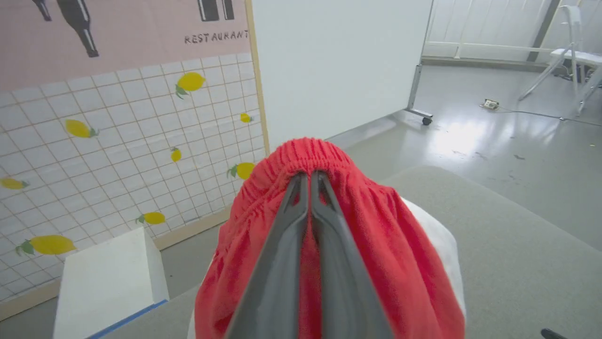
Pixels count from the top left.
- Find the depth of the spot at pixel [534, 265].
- I'd estimate 14.4 inches.
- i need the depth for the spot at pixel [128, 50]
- Roughly 19.9 inches.
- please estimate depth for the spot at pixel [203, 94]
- Roughly 25.2 inches from the viewpoint.
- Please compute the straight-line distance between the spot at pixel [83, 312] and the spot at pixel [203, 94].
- Approximately 24.2 inches.
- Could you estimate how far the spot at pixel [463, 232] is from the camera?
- 16.6 inches, roughly.
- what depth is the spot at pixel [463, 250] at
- 15.3 inches or so.
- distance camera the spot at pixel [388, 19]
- Looks like 44.3 inches.
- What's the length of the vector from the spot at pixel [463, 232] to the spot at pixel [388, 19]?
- Roughly 43.4 inches in a straight line.
